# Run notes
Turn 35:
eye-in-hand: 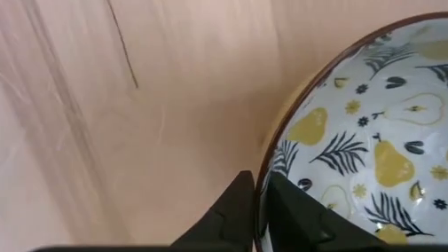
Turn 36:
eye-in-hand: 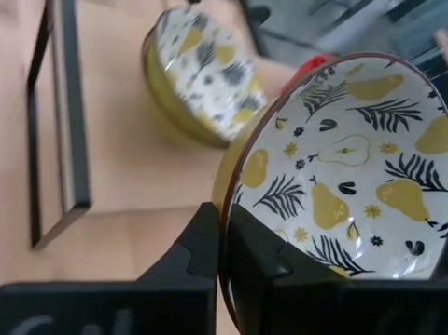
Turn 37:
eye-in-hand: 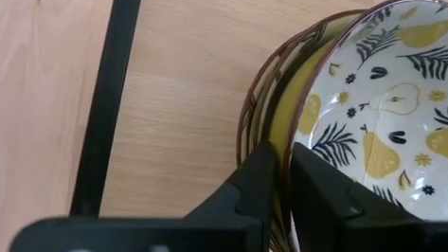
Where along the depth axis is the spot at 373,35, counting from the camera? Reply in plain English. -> The distance from the camera to the spot at 373,35 is 4.7 inches.
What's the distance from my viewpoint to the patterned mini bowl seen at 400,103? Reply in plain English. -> The range from the camera to the patterned mini bowl seen at 400,103 is 5.6 inches.
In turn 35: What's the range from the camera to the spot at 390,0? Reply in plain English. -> Along the camera's viewing axis, the spot at 390,0 is 5.6 inches out.
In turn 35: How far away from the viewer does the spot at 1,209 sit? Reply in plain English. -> The scene depth at the spot at 1,209 is 5.5 inches.
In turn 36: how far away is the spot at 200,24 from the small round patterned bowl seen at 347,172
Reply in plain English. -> Going straight from the small round patterned bowl seen at 347,172 to the spot at 200,24 covers 8.0 inches.
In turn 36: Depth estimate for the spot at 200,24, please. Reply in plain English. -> The range from the camera to the spot at 200,24 is 11.0 inches.
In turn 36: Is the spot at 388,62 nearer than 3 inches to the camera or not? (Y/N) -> N
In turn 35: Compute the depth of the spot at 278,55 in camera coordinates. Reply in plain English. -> From where the picture was taken, the spot at 278,55 is about 5.6 inches away.
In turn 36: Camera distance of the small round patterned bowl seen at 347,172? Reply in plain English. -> The camera sees the small round patterned bowl seen at 347,172 at a depth of 6.1 inches.
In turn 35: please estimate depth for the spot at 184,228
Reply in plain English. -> The scene depth at the spot at 184,228 is 6.0 inches.
